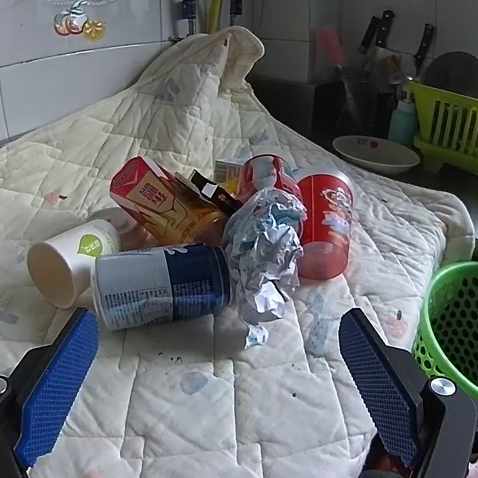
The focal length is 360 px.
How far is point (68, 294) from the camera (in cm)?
30.5
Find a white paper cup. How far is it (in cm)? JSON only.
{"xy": [59, 262], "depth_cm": 29.3}
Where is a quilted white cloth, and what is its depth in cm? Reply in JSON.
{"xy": [204, 464], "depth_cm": 19.5}
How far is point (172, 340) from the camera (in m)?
0.293
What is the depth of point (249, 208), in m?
0.289
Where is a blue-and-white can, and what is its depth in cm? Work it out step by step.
Position in the image: (150, 286)
Endpoints: (93, 295), (229, 274)
Apparent size = sqrt((229 - 93)^2 + (295 - 274)^2) = 138 px
Real size ≈ 11.1 cm
Depth = focal length * real size / apparent size = 360 * 11.1 / 138 = 29.0 cm
